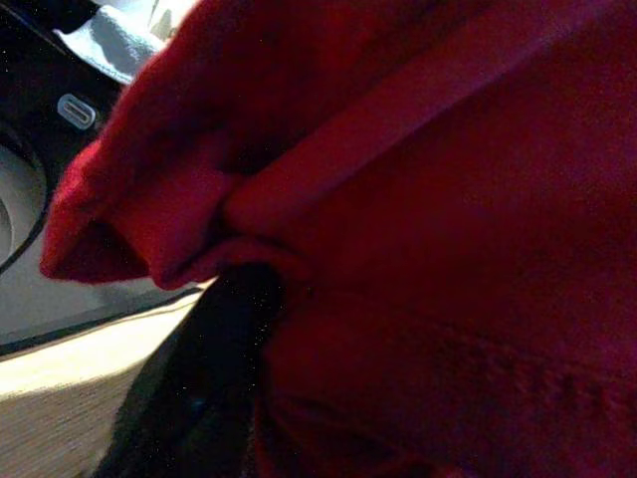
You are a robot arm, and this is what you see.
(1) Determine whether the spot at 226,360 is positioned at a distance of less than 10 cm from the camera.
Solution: Yes.
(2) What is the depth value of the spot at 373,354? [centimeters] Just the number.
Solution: 6.6
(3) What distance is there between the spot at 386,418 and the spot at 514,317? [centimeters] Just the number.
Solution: 2.5
